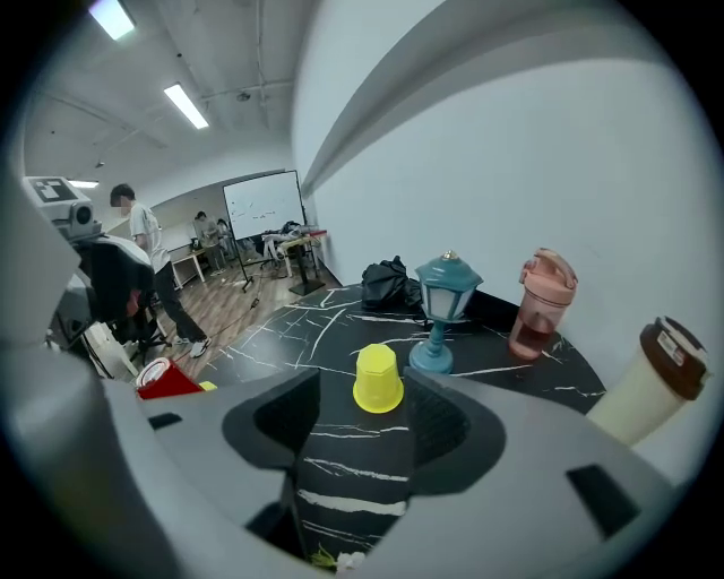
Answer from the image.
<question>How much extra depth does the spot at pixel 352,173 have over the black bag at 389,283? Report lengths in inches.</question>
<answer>25.4 in.</answer>
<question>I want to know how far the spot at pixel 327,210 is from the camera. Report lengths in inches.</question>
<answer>75.7 in.</answer>
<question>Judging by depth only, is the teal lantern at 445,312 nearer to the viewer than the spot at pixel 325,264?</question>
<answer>Yes.</answer>
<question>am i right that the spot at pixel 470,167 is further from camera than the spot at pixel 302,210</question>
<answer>No.</answer>
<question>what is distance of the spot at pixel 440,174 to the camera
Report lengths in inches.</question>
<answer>18.8 in.</answer>
